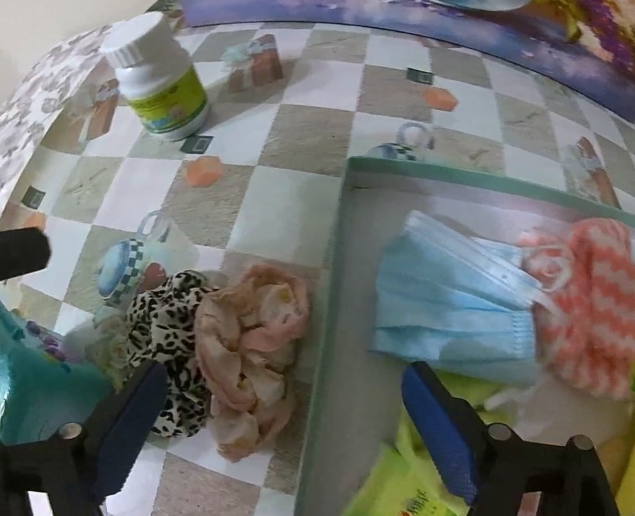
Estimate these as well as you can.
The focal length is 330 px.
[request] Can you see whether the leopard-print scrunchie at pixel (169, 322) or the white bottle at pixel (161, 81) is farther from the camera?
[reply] white bottle
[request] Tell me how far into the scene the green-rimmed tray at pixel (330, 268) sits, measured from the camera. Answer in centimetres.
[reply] 16.4
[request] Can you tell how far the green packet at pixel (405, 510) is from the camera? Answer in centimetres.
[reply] 12.1
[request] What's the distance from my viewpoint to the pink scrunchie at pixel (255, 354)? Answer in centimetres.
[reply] 15.5
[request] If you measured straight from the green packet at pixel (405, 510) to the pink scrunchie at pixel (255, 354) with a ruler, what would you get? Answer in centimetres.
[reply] 11.1
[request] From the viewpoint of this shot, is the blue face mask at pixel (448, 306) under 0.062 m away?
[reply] No
